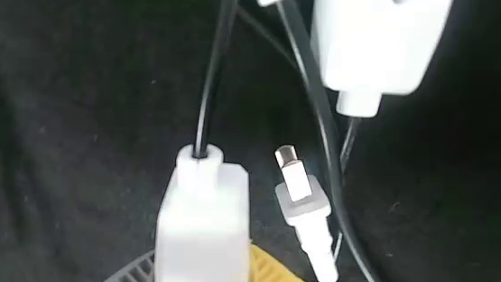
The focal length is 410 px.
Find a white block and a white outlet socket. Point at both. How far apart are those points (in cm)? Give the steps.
White block: pixel (200, 253), depth: about 10.0 cm
White outlet socket: pixel (385, 36), depth: about 10.4 cm
Offset across the image: about 7.2 cm
Depth offset = 10.4 - 10.0 = 0.4 cm
Total distance = sqrt(offset across the image^2 + depth offset^2) = sqrt(7.2^2 + 0.4^2) = 7.2 cm
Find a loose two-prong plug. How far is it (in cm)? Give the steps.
Position in the image: (301, 203)
Edge pixels: (289, 224), (329, 204)
Span in the image = sqrt((329 - 289)^2 + (224 - 204)^2) = 45 px
Real span: about 1.4 cm
Depth = focal length * real span / span in the image = 410 * 1.4 / 45 = 12.8 cm
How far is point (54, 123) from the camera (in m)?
0.130
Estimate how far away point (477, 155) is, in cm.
14.1
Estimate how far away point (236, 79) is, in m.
0.126
